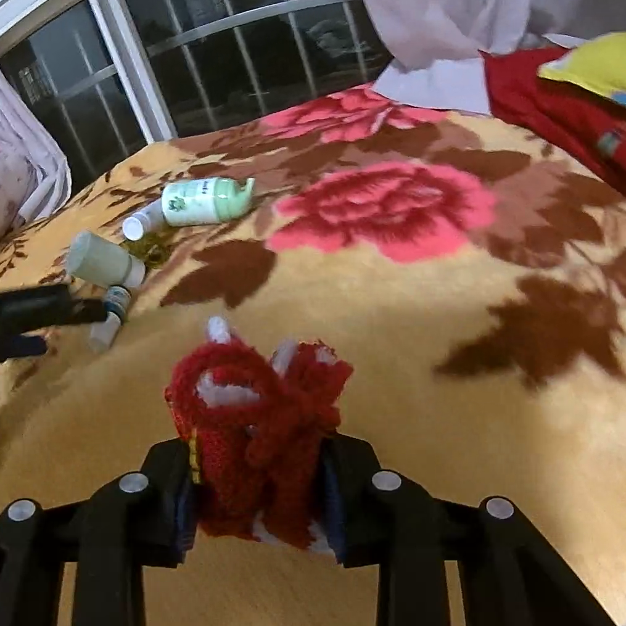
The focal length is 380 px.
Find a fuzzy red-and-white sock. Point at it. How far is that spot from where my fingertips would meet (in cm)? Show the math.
Where the fingertips would meet: at (265, 423), depth ≈ 12.9 cm
Fuzzy red-and-white sock: at (259, 422), depth ≈ 9.6 cm
Ahead = object depth − fingertip depth = 9.6 − 12.9 = -3.3 cm
Right of the fingertips ≈ -0.2 cm
Down from the fingertips ≈ -1.0 cm
Distance = √(ahead² + right² + down²) = √((-3.3)² + (-0.2)² + (-1.0)²) = 3.5 cm
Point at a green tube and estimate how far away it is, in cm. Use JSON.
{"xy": [206, 201], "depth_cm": 35.5}
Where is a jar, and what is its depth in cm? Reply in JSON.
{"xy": [105, 260], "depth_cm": 30.8}
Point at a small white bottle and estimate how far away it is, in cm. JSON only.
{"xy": [142, 222], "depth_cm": 33.6}
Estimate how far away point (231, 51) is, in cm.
61.9
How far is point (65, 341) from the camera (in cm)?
31.2
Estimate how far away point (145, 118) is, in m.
0.601
